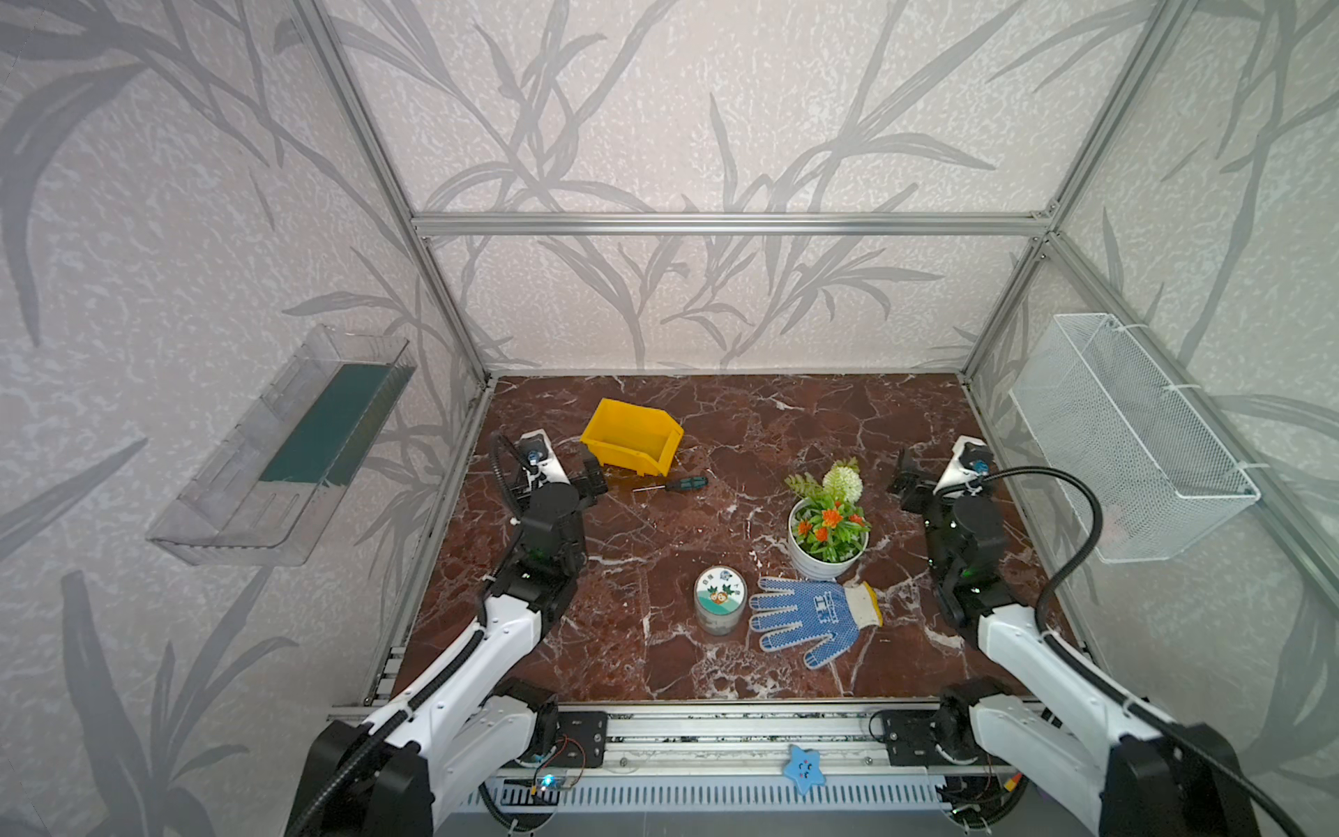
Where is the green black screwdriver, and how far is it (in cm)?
(688, 484), 101.6 cm
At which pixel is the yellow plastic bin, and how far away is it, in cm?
(642, 439), 106.8 cm
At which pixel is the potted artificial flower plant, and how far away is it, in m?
(829, 534), 0.775 m
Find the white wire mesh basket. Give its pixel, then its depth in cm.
(1156, 482), 62.7 cm
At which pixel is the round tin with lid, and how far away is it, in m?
(720, 591), 0.811 m
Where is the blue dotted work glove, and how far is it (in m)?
(803, 613), 0.874 m
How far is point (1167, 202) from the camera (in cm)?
75.5
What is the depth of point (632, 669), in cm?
82.0
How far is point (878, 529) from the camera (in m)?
0.98
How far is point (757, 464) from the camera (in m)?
1.07
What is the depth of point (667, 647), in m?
0.84
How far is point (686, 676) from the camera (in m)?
0.81
